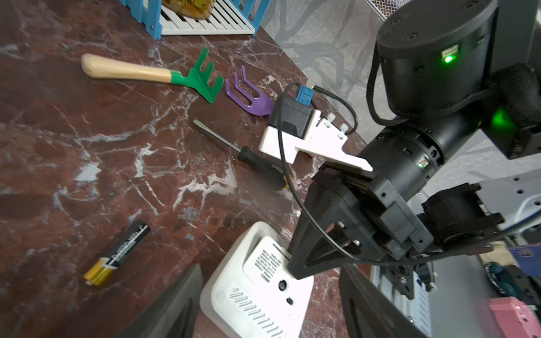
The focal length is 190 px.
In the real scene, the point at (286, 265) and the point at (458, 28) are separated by 20 centimeters, point to point.
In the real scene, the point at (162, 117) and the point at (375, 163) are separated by 25 centimeters, point to point.
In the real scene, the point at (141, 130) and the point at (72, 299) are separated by 15 centimeters, point to point.
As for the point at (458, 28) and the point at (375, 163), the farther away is the point at (375, 163).
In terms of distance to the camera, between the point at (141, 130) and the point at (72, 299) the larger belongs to the point at (141, 130).
